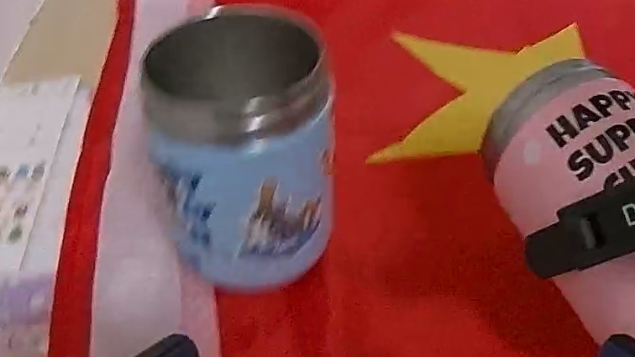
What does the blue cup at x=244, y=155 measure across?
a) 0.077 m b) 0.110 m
a) 0.077 m
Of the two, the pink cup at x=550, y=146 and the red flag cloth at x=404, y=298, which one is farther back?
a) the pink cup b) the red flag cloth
b) the red flag cloth
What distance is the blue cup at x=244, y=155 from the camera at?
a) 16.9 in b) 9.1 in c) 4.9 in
b) 9.1 in
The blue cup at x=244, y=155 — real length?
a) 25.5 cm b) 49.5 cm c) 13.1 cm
c) 13.1 cm
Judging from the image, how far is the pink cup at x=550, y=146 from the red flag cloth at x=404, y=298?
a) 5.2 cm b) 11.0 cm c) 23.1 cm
b) 11.0 cm
